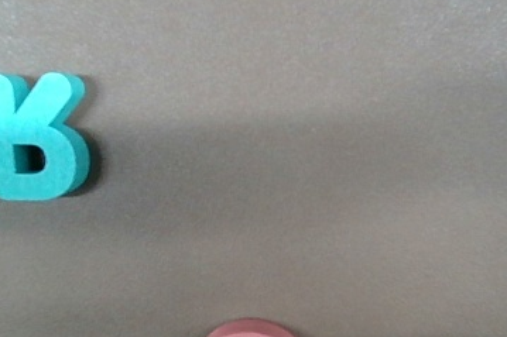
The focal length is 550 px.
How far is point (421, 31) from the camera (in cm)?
13.6
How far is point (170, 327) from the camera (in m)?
0.157
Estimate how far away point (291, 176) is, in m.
0.146
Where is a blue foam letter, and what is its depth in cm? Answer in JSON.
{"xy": [23, 120], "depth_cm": 14.2}
